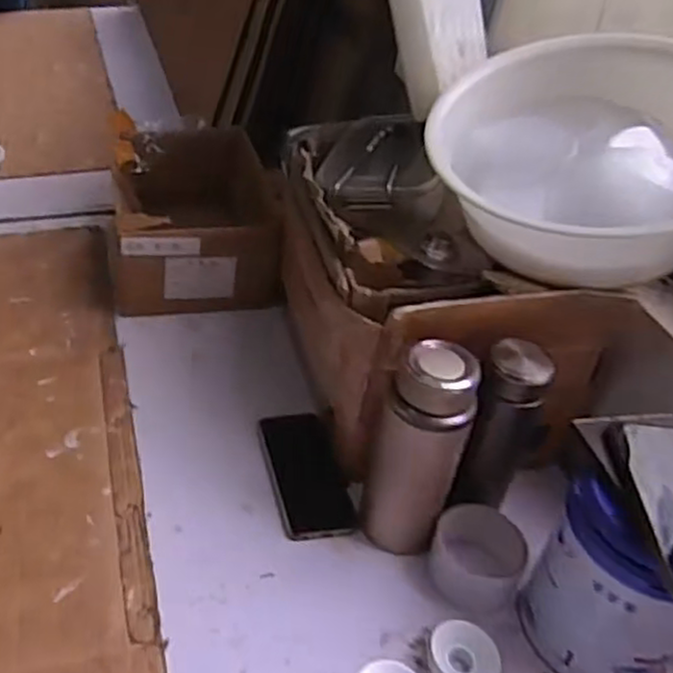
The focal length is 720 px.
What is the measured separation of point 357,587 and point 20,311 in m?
0.587

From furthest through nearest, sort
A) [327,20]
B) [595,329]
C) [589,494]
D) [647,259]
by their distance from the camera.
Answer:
[327,20]
[595,329]
[647,259]
[589,494]

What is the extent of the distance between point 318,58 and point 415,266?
0.634 metres

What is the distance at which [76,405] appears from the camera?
2.864 feet

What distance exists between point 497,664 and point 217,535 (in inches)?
10.99

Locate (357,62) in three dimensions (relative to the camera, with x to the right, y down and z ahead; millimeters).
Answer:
(24, -448, 1168)

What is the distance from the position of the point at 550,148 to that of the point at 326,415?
1.249 ft

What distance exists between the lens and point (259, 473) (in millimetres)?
838

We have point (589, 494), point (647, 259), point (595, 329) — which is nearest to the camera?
point (589, 494)

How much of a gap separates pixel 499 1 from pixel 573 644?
84.3 centimetres

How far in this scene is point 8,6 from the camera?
193.4 centimetres

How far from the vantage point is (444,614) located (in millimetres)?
764

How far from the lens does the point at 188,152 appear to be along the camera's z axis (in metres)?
1.137

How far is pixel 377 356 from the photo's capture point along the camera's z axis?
74.3cm

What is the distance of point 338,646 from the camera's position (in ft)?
2.370

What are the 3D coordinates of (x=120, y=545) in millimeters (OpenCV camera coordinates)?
(-229, 213, 743)

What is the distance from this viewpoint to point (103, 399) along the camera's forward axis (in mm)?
884

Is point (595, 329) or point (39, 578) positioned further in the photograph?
point (595, 329)

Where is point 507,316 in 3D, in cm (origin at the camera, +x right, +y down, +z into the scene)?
(15.2, -2.5, 75.5)

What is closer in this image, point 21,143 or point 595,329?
point 595,329

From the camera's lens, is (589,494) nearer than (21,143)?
Yes

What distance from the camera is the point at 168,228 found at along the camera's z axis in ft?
3.038

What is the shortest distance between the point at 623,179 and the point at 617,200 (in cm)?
2.1
